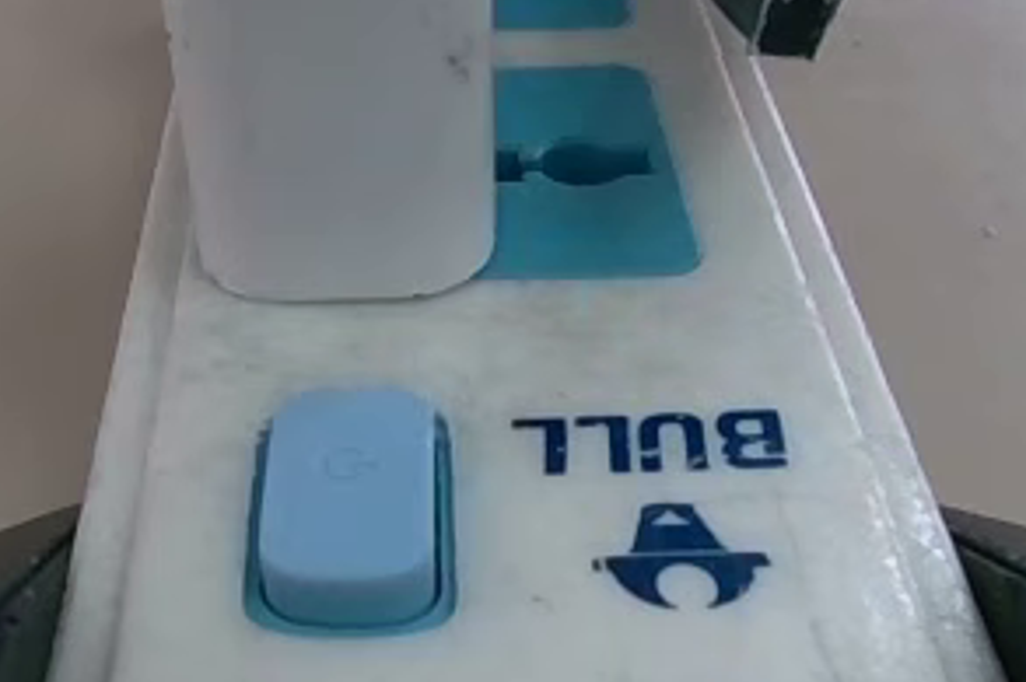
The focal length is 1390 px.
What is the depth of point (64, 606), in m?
0.090
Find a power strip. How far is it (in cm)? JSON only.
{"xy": [639, 624], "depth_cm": 8.4}
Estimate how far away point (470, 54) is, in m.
0.098
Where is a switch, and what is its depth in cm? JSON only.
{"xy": [351, 508], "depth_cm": 8.8}
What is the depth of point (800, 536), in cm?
8.9
